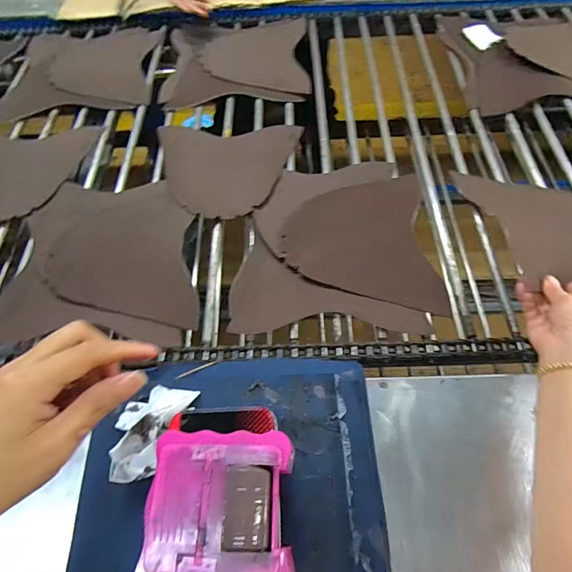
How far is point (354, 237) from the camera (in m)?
0.59
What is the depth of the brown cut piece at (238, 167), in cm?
68.2
